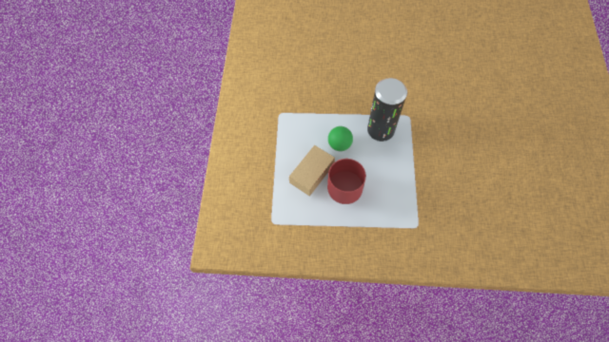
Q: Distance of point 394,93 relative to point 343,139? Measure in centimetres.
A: Approx. 12 cm.
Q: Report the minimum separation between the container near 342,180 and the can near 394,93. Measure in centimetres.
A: Approx. 8 cm.
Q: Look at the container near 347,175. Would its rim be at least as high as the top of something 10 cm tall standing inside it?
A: Nope.
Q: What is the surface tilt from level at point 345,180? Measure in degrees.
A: Approx. 0°.
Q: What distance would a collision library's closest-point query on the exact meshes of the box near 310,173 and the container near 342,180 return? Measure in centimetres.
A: Approx. 1 cm.
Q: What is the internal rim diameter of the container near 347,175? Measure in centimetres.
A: Approx. 6 cm.
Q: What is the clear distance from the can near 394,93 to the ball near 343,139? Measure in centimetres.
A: Approx. 4 cm.
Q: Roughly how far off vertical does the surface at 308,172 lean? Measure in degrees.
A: Approx. 90°.
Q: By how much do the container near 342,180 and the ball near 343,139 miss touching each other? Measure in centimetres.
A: Approx. 3 cm.
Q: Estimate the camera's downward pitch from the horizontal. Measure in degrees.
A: Approx. 64°.
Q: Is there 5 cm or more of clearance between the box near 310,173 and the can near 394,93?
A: Yep.
